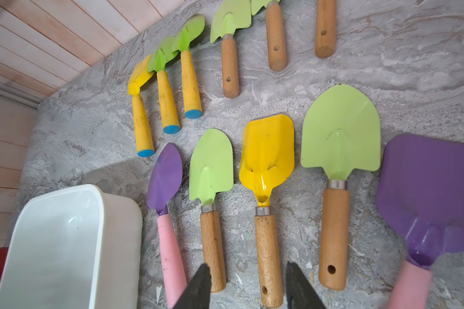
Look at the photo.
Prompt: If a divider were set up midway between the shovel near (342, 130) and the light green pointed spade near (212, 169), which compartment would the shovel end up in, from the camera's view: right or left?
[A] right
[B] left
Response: A

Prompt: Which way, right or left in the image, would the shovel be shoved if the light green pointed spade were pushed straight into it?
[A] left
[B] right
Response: B

